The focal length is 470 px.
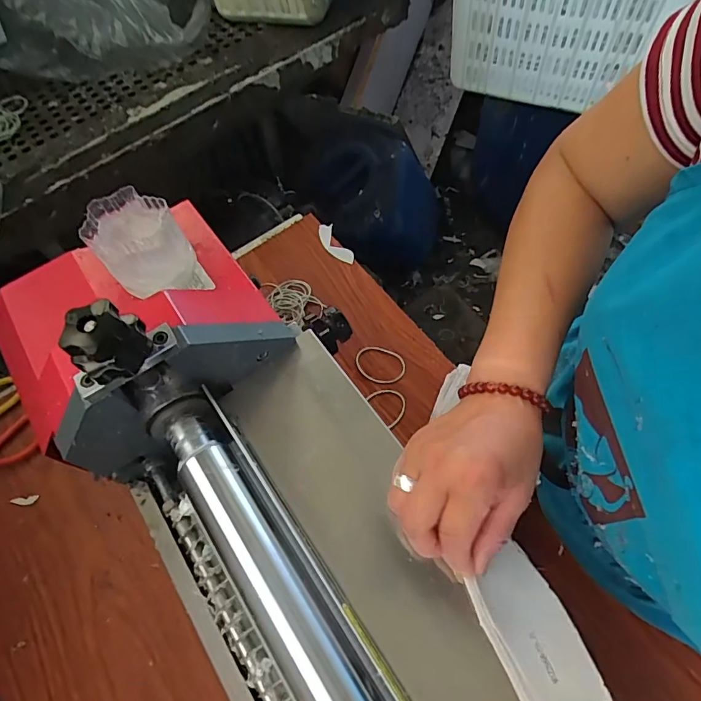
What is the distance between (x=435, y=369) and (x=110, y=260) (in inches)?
15.21

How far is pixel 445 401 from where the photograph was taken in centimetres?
54.0

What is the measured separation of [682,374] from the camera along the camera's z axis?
20.1 cm

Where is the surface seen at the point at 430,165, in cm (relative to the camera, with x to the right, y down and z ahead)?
(25.6, -59.5, 149.8)

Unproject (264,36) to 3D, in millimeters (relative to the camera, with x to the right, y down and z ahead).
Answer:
(-146, -533, 790)

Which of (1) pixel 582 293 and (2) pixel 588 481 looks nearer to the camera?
(2) pixel 588 481

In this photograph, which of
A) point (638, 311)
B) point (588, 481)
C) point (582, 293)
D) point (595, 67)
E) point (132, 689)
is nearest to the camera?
point (638, 311)

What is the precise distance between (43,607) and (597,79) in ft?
4.121

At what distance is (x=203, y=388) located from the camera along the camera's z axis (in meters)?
0.361

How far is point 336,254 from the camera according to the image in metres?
0.688

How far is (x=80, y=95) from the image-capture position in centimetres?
77.0

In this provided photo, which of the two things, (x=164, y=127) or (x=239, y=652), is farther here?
(x=164, y=127)

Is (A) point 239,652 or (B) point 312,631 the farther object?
(A) point 239,652

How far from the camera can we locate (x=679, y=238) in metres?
0.224

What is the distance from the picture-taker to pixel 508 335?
1.128ft

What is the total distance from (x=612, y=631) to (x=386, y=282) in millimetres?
1112

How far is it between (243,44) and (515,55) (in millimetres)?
575

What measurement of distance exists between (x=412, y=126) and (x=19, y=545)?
142.1cm

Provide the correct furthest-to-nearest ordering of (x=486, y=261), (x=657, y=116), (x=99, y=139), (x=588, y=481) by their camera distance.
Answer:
1. (x=486, y=261)
2. (x=99, y=139)
3. (x=588, y=481)
4. (x=657, y=116)

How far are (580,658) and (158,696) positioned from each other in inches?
16.03

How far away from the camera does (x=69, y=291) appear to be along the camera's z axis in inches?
17.68

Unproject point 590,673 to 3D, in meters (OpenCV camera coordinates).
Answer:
(0.151, 0.203, 0.293)

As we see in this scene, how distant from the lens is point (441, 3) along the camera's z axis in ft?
5.055
